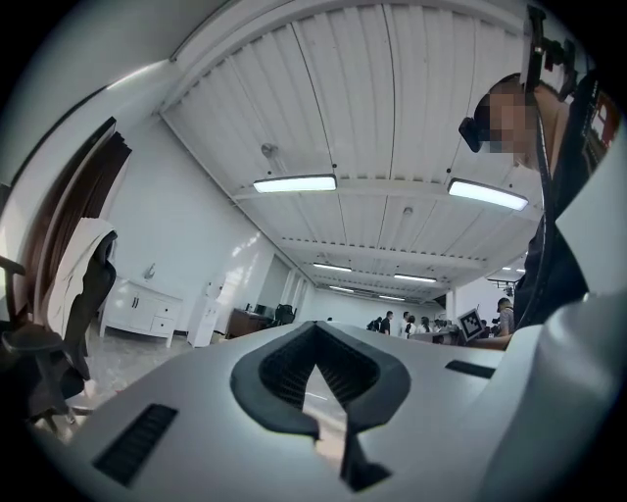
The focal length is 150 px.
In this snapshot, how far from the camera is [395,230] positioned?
106.06 inches

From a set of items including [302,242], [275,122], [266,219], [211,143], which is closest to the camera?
[275,122]

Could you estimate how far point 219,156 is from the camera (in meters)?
2.02

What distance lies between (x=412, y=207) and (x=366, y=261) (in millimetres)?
2504

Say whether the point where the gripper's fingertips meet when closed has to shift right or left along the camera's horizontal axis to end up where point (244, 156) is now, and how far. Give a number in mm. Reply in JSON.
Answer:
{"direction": "left", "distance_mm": 1083}

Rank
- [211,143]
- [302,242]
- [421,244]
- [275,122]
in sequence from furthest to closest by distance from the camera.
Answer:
[302,242], [421,244], [211,143], [275,122]

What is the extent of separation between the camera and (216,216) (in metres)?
2.55

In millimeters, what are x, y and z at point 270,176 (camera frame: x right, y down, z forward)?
(-707, -1200, 2266)

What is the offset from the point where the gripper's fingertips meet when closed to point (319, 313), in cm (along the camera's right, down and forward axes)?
(24.5, 248.3, 544.2)

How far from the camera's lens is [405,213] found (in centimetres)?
216.2

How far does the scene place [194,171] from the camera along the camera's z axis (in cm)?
196.3

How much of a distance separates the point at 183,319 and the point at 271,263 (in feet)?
10.20

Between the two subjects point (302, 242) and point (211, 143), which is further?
point (302, 242)

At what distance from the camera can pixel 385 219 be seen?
8.150ft

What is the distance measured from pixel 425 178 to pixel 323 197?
1564 mm

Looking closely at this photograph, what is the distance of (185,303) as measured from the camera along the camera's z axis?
6.769 ft

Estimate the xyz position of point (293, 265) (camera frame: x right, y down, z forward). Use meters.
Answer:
(-0.741, 0.598, 5.406)

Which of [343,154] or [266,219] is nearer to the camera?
[343,154]

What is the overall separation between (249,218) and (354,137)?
2729mm

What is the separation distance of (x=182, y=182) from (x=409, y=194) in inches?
133.93

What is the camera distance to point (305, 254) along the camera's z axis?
16.384ft

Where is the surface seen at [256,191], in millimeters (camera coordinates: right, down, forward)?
(-1028, -1033, 2462)

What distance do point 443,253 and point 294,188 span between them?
140.78 inches

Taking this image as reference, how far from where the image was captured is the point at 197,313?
2.08 m

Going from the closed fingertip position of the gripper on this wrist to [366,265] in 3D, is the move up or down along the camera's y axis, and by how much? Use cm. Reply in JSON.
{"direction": "down", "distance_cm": 46.6}

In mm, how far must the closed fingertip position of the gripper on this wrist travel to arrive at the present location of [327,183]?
1747
